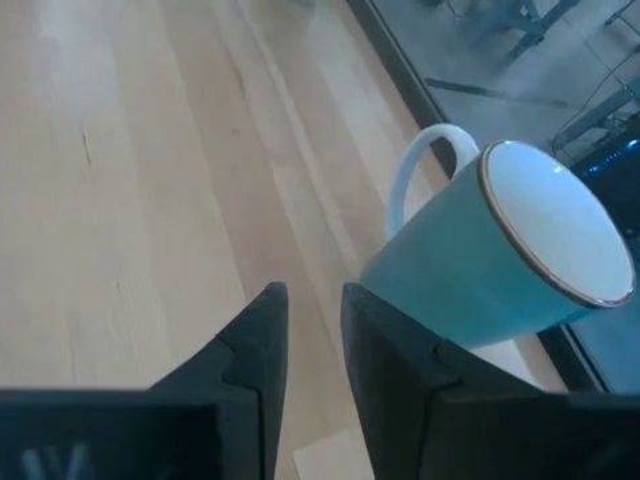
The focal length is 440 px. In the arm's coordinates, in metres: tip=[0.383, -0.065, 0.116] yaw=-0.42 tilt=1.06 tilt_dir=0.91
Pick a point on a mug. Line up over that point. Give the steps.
Mug: pixel (506, 260)
Spot straight below the gripper: (184, 428)
Error right in the image: about 0.112 m
Error up in the image: about 0.060 m
Image right, in the arm's axes = (cos(yaw), sin(yaw)) = (cos(-0.42), sin(-0.42)) = (0.913, -0.408)
Image up, in the arm's axes = (-sin(yaw), cos(yaw)) = (0.408, 0.913)
Move = error right * image right + error up * image up = 0.112 * (0.913, -0.408) + 0.060 * (0.408, 0.913) = (0.127, 0.009) m
Target = tip + move = (0.383, -0.065) + (0.127, 0.009) = (0.510, -0.056) m
Length of the move = sqrt(0.127^2 + 0.009^2) = 0.127 m
Lined up already (within 0.02 m)? 0.127 >= 0.02, so no
